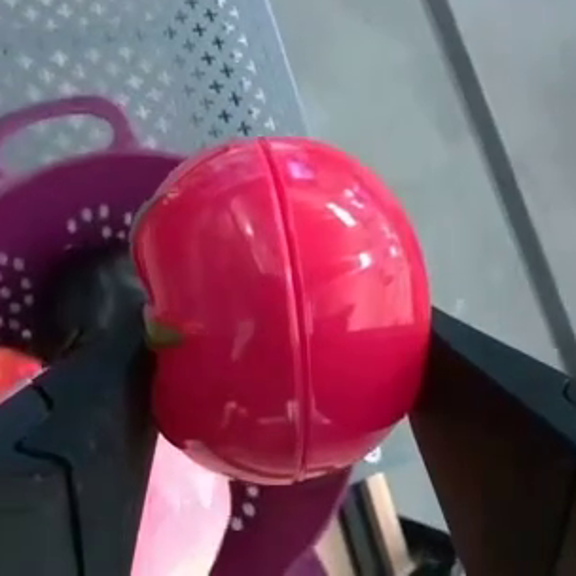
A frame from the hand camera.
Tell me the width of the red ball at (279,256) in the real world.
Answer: About 4.0 cm.
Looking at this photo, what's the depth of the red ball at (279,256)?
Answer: That's 8.2 cm.
